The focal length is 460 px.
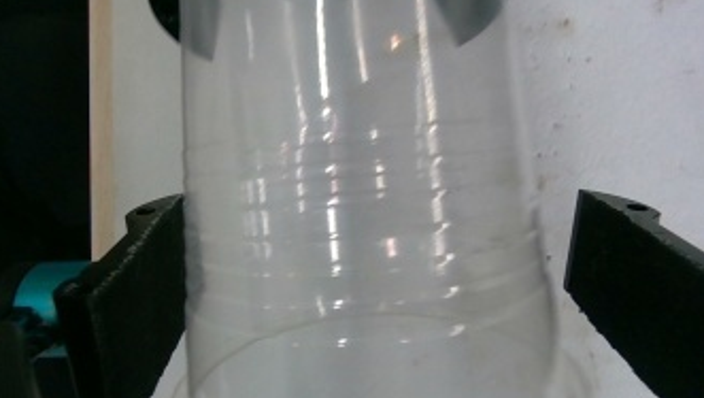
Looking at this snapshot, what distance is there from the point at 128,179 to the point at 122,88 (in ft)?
0.140

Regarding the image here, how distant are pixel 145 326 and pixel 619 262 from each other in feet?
0.272

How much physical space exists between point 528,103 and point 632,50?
0.187 ft

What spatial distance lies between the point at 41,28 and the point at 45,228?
155 mm

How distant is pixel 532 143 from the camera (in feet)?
0.675

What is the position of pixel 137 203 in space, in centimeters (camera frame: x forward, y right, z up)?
(19.3, -9.2, -0.2)

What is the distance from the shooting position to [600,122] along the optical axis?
0.686 ft

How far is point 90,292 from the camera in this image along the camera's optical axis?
0.062 metres

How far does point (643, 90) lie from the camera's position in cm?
21.3

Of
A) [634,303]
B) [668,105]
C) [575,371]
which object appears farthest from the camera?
[668,105]

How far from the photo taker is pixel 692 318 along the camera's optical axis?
7.1 centimetres

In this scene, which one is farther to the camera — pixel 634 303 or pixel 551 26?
pixel 551 26

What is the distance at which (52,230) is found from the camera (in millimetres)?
328

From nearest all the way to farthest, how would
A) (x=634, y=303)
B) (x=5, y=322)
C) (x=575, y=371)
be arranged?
(x=5, y=322), (x=634, y=303), (x=575, y=371)

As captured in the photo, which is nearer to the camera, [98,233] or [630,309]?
[630,309]

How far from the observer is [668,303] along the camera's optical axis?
0.243ft

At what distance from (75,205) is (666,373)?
0.359 metres

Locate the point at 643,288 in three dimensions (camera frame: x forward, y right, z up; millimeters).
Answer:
(79, 49, -15)

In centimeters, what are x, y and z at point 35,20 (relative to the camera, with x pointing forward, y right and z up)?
(34.8, -24.9, 14.0)

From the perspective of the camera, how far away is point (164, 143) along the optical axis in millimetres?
199

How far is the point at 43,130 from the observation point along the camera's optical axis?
1.078ft

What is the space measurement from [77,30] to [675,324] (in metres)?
0.405

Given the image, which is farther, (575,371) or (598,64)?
(598,64)
